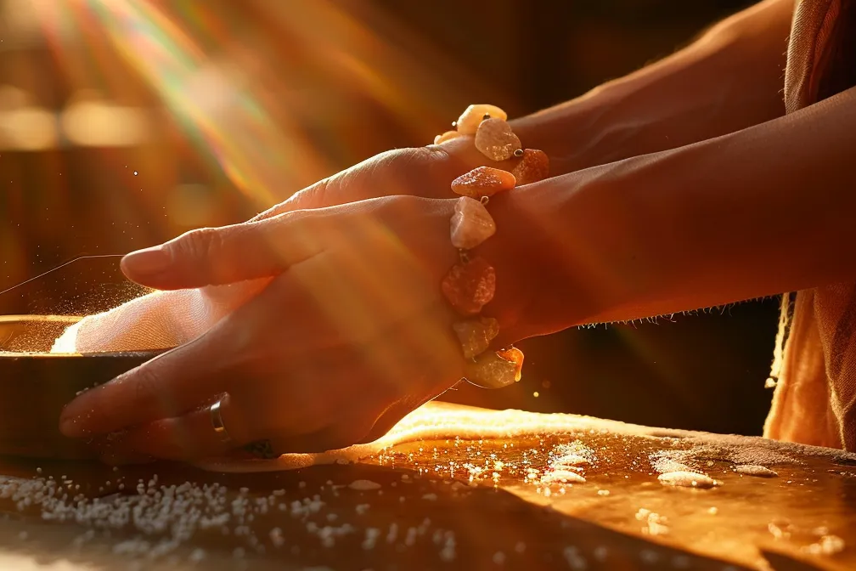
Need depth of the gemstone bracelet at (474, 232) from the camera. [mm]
588
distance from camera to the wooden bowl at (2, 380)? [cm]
58.5
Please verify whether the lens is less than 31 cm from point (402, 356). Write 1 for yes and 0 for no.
0
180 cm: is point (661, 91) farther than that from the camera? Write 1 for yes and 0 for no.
0
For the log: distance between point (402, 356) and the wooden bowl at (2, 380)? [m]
0.150
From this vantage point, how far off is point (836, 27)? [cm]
65.8
